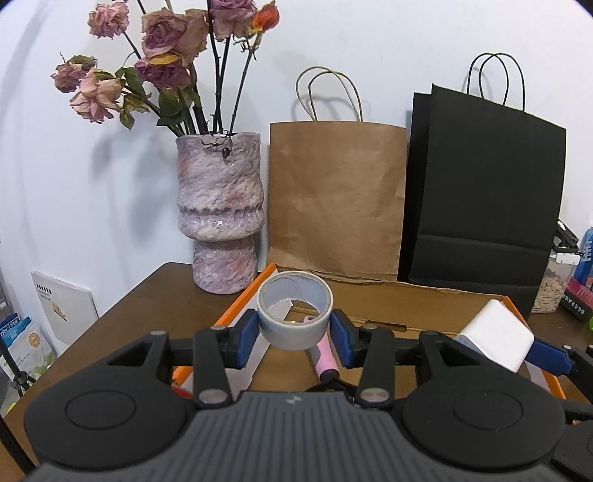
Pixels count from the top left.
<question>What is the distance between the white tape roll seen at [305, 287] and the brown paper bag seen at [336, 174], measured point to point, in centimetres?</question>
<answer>Estimated: 24.7 centimetres.</answer>
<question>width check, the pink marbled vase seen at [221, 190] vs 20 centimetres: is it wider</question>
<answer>no</answer>
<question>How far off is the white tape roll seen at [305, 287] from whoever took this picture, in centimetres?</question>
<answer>Roughly 16.0 centimetres from the viewpoint.</answer>
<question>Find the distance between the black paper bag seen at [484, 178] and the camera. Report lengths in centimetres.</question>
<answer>Somewhere near 29.0 centimetres.</answer>
